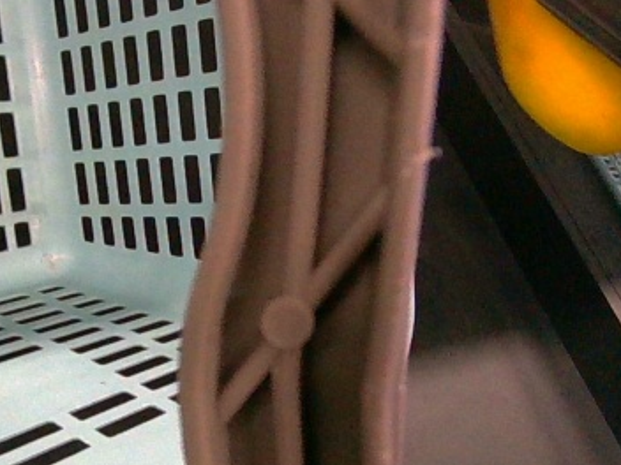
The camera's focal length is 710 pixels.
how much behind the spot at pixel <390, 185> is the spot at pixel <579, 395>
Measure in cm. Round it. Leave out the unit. 76
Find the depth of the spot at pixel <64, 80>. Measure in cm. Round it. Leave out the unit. 33
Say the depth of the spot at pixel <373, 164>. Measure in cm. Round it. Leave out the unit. 6
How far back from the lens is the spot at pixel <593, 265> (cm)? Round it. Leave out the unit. 86
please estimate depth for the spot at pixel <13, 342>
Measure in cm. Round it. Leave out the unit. 27
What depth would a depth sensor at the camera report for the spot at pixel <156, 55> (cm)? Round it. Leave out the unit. 30
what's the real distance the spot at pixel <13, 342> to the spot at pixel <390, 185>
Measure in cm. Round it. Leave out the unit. 25
